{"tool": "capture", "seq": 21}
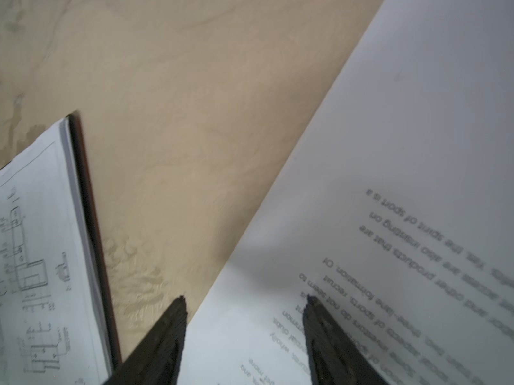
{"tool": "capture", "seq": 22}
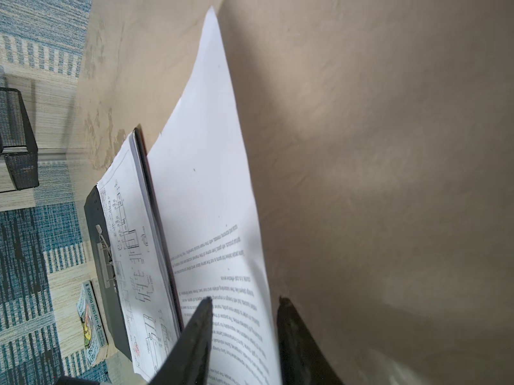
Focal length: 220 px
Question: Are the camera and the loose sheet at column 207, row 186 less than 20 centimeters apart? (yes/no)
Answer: yes

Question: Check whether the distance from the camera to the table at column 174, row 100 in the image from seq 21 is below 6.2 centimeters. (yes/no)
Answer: no

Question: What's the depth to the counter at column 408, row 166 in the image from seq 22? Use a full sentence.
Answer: The counter at column 408, row 166 in the image from seq 22 appears at a camera distance of 7.5 centimeters.

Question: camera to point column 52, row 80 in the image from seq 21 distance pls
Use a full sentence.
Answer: The camera sees point column 52, row 80 in the image from seq 21 at a depth of 17.6 centimeters.

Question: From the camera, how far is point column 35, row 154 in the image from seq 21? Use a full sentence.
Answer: Seen from the camera, point column 35, row 154 in the image from seq 21 lies at a depth of 17.2 centimeters.

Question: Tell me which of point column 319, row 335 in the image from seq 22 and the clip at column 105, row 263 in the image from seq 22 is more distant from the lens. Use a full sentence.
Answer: In terms of distance to the camera, between point column 319, row 335 in the image from seq 22 and the clip at column 105, row 263 in the image from seq 22 the larger belongs to the clip at column 105, row 263 in the image from seq 22.

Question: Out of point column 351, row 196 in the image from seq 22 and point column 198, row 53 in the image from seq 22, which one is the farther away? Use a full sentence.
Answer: Of the two, point column 351, row 196 in the image from seq 22 and point column 198, row 53 in the image from seq 22, the farther is point column 198, row 53 in the image from seq 22.

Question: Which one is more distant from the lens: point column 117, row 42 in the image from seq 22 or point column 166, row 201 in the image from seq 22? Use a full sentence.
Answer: Looking at point column 117, row 42 in the image from seq 22 and point column 166, row 201 in the image from seq 22, the one further back is point column 117, row 42 in the image from seq 22.

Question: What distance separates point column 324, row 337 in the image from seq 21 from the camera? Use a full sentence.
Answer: The camera is separated from point column 324, row 337 in the image from seq 21 by 7.5 centimeters.

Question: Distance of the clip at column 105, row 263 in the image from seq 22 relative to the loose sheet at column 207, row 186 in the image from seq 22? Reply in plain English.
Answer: Straight-line distance, the loose sheet at column 207, row 186 in the image from seq 22 to the clip at column 105, row 263 in the image from seq 22: 39.2 centimeters.

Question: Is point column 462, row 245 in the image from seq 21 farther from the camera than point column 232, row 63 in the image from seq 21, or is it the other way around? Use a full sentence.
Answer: Of point column 462, row 245 in the image from seq 21 and point column 232, row 63 in the image from seq 21, the one farther from the camera is point column 232, row 63 in the image from seq 21.

